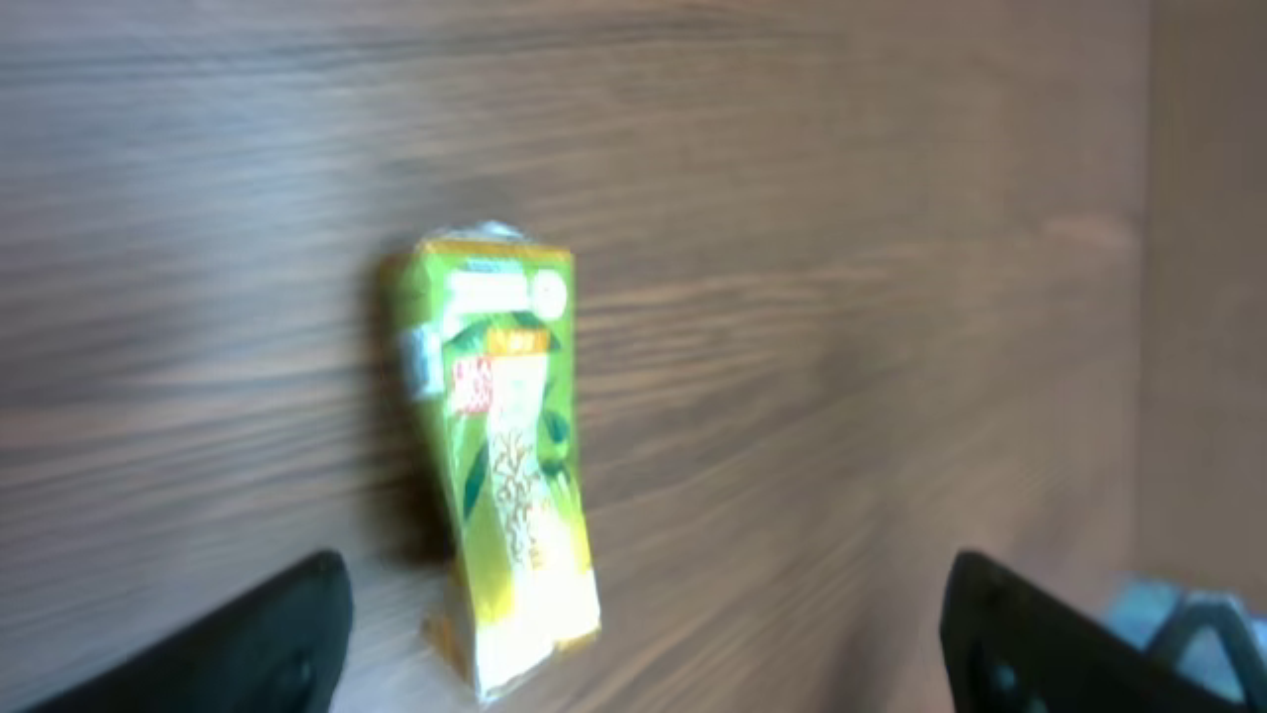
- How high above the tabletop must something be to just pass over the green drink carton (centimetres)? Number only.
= 4.7
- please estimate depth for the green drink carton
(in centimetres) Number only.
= 19.1
